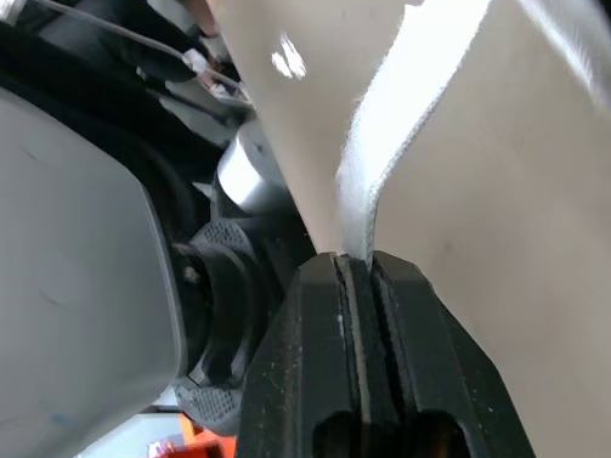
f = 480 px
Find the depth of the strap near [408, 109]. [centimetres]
Around 7.9 centimetres.
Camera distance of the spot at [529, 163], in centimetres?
Around 12.6 centimetres.
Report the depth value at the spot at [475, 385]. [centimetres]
Around 6.2 centimetres.
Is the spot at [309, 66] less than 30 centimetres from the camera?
Yep.
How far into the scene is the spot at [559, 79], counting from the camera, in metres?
Around 0.124 metres.
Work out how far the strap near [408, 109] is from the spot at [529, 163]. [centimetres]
Around 6.4 centimetres.
